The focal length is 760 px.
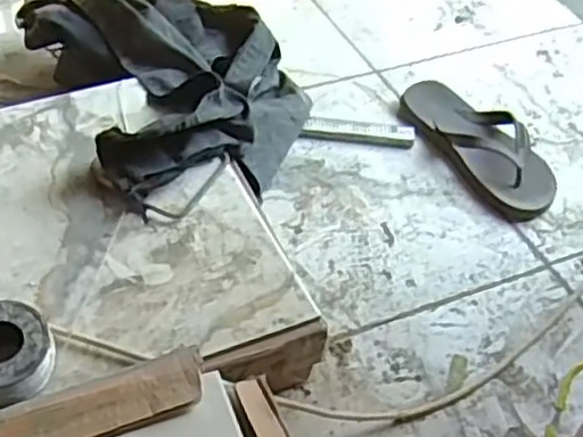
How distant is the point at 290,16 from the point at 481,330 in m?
0.670

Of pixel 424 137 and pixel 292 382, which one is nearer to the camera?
pixel 292 382

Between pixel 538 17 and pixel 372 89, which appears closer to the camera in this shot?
pixel 372 89

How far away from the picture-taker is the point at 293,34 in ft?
4.111

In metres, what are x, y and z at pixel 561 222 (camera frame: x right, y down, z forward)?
(0.345, 0.005, 1.020)

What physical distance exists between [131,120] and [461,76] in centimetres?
57.3

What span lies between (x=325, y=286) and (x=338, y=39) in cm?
52.0

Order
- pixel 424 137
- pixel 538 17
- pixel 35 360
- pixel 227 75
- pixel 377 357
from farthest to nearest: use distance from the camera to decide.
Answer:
pixel 538 17
pixel 424 137
pixel 227 75
pixel 377 357
pixel 35 360

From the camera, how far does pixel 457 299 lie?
914 millimetres

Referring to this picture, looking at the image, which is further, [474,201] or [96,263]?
[474,201]

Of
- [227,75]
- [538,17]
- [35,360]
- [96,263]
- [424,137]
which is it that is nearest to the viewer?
[35,360]

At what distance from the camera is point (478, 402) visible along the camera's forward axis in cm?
81.7

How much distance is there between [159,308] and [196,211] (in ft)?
0.428

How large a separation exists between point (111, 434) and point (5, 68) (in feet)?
2.353

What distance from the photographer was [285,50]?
123.1cm

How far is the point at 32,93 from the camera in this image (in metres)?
1.055

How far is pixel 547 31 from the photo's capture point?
52.87 inches

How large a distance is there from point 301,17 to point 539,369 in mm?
718

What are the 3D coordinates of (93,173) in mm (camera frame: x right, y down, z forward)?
(-215, -49, 809)

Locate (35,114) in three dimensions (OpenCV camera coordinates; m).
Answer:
(-0.300, -0.123, 0.869)

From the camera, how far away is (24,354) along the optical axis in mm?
612

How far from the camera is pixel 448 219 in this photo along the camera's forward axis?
998 mm

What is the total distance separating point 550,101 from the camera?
3.944 ft
